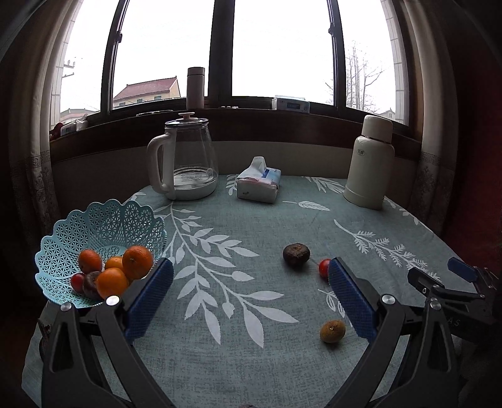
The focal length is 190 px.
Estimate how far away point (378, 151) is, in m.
0.392
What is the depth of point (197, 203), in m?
0.434
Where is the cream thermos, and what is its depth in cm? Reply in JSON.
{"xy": [370, 163], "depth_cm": 41.2}
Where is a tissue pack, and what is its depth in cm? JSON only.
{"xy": [258, 185], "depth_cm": 44.0}
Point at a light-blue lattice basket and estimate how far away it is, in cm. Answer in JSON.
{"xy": [94, 226], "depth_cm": 25.6}
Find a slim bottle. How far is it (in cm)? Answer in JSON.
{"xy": [195, 86], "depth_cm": 55.7}
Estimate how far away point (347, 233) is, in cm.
33.9
